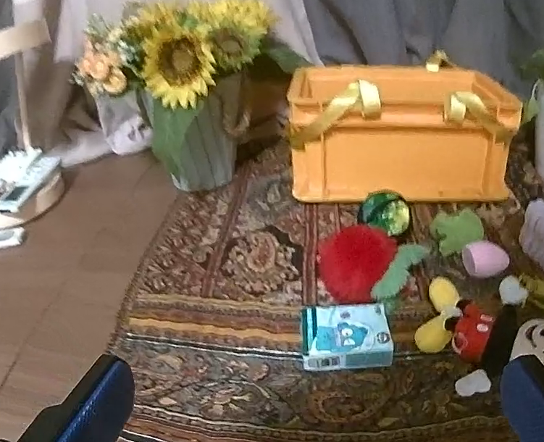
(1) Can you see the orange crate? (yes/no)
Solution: yes
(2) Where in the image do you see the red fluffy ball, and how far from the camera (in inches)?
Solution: <356, 258>, 15.3 inches
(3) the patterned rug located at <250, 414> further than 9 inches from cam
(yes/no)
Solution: yes
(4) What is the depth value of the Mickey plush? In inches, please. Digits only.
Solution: 11.8
